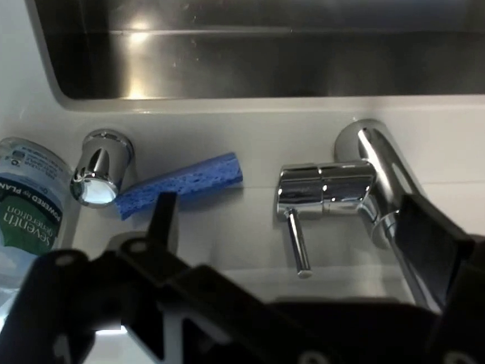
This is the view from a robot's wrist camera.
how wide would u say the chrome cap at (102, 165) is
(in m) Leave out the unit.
0.040
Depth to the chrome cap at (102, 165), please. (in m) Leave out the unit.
0.350
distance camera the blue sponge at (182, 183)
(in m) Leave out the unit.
0.342
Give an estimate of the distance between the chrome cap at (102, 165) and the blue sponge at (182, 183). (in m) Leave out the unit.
0.071
